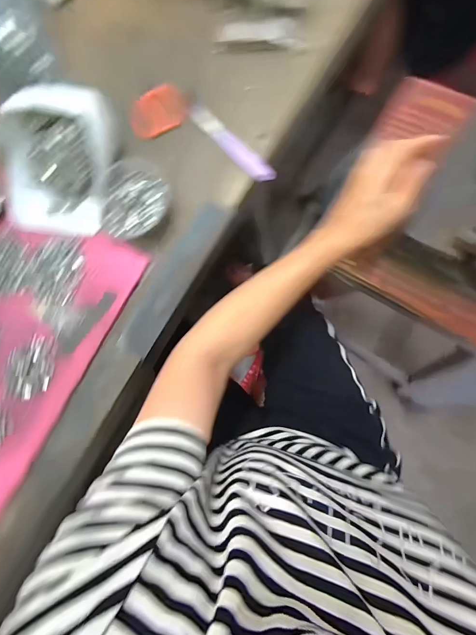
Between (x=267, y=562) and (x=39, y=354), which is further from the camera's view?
(x=39, y=354)

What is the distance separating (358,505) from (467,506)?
3.455 ft

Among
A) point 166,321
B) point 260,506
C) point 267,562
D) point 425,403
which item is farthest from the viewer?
point 425,403

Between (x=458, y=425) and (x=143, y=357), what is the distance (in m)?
1.090

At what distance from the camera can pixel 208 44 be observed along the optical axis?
434 mm

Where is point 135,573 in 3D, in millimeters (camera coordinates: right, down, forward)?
(-57, 139, 165)

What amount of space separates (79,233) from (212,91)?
0.312 metres

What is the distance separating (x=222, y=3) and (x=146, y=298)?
1.457ft

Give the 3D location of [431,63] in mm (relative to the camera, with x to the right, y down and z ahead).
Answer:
(621, -826, 948)

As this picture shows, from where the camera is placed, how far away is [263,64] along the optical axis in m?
0.460

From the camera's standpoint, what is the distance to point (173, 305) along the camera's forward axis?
42.0 centimetres

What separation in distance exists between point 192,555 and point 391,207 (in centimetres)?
36.6

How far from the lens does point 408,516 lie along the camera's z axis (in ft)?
0.865

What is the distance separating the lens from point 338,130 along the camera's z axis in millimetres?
1023

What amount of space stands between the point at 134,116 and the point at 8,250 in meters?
0.280

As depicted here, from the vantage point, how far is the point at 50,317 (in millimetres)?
434

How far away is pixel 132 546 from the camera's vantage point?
0.576 ft

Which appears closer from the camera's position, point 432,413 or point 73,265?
point 73,265

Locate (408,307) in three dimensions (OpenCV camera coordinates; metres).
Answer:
(0.247, -0.017, 0.440)

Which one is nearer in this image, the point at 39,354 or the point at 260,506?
the point at 260,506

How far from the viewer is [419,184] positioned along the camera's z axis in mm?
328

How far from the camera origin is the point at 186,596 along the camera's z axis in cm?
17.2

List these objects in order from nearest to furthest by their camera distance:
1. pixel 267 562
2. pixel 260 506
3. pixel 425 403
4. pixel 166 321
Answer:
1. pixel 267 562
2. pixel 260 506
3. pixel 166 321
4. pixel 425 403
